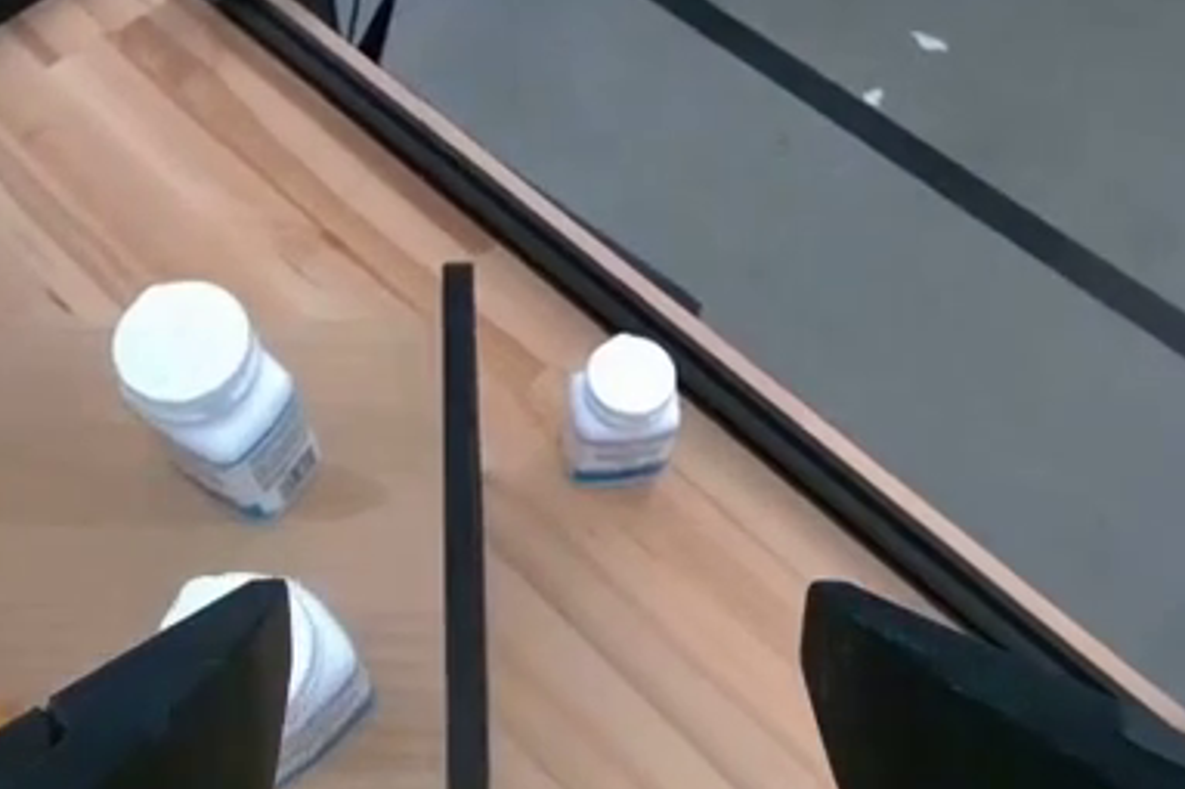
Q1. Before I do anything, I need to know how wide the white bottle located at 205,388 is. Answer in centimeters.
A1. 3.6

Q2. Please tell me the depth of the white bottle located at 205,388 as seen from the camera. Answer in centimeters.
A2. 27.4

